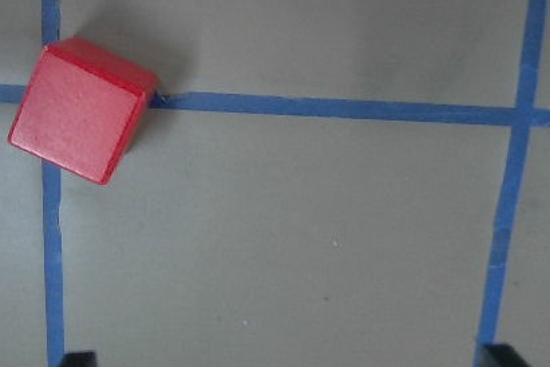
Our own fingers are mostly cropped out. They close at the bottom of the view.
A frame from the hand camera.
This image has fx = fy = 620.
Project the fingertip-to-red block vector onto the approach axis: how long is it?
1. 59.6 cm
2. 35.1 cm
3. 20.7 cm
4. 12.2 cm
4
Which direction, up or down in its own view, must the hand go to point right at the red block?
1. down
2. up
2
Does the end effector need a leftward or rightward shift to align with the red block?
1. left
2. right
1
